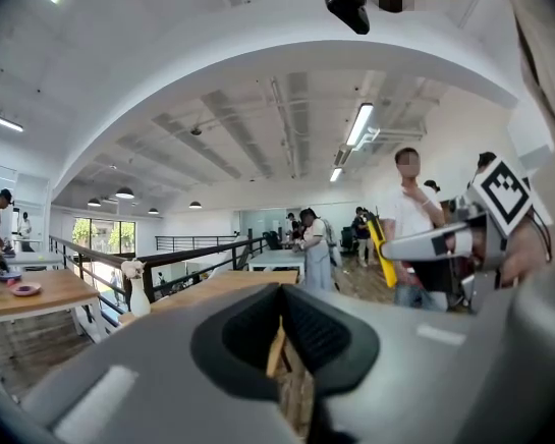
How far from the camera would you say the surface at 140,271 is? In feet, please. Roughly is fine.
2 ft

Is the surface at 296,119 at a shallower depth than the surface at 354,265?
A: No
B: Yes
B

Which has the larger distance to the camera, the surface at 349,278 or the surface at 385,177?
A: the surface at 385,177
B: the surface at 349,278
A

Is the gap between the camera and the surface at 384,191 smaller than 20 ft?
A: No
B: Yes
B

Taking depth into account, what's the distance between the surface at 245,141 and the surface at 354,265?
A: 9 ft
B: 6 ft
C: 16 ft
C

